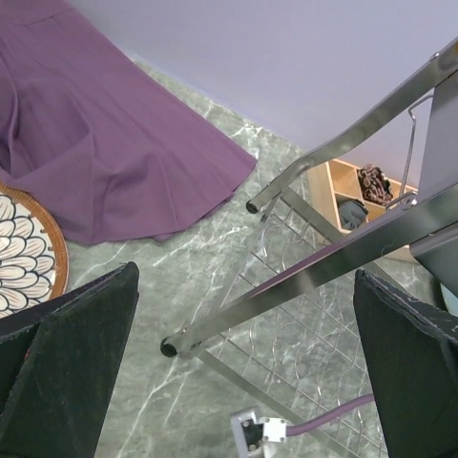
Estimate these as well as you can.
Teleop check — nudging the hand 85 millimeters forward, would it still be short of the brown-rimmed patterned round plate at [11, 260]? yes
need to line the fingers up with the brown-rimmed patterned round plate, which way, left or right? Reply in plain English. Relative to the end effector, the brown-rimmed patterned round plate falls on the left.
